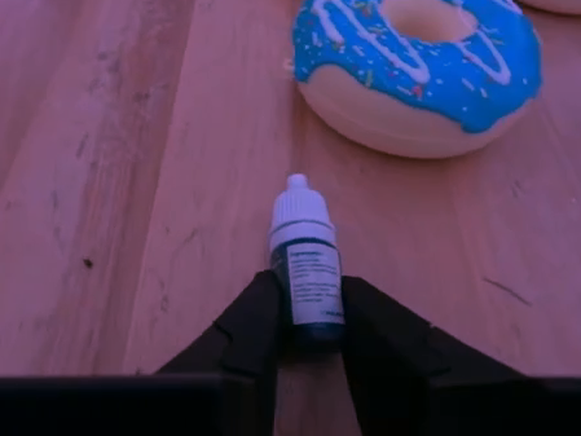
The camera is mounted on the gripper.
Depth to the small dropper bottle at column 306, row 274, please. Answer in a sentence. In camera coordinates, the small dropper bottle at column 306, row 274 has a depth of 98 mm.
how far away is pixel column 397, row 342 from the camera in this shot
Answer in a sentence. The z-distance from the camera to pixel column 397, row 342 is 70 mm.
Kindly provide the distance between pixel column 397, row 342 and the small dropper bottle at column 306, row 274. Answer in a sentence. A straight line from pixel column 397, row 342 to the small dropper bottle at column 306, row 274 would be 33 mm long.
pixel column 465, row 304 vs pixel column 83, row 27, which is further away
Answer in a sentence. Of the pair pixel column 465, row 304 and pixel column 83, row 27, the one farther out is pixel column 83, row 27.
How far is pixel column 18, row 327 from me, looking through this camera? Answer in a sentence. Along the camera's viewing axis, pixel column 18, row 327 is 98 mm out.
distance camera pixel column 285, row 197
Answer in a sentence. The distance between the lens and pixel column 285, row 197 is 118 mm.
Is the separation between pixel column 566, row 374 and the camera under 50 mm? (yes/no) no
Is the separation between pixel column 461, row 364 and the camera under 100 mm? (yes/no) yes
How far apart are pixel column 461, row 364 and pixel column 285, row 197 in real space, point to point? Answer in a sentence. The distance of pixel column 461, row 364 from pixel column 285, row 197 is about 67 mm.
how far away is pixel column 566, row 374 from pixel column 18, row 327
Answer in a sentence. The distance of pixel column 18, row 327 from pixel column 566, row 374 is about 136 mm.
